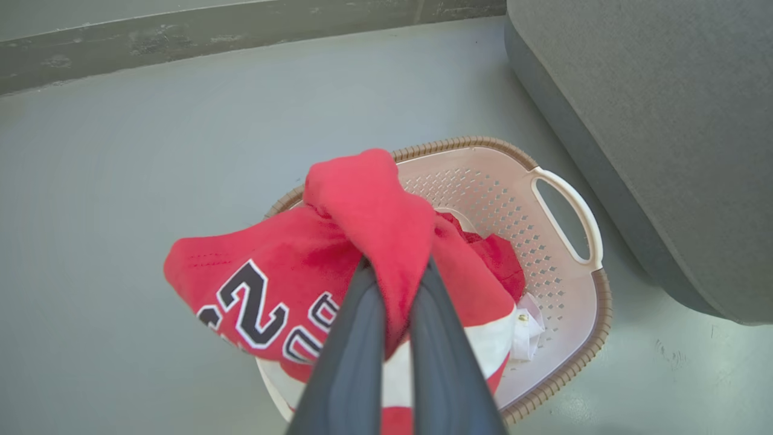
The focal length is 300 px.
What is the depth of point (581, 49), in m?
0.35
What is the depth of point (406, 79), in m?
0.50
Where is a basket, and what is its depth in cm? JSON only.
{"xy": [473, 174], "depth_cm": 33.7}
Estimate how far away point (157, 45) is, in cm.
40.7
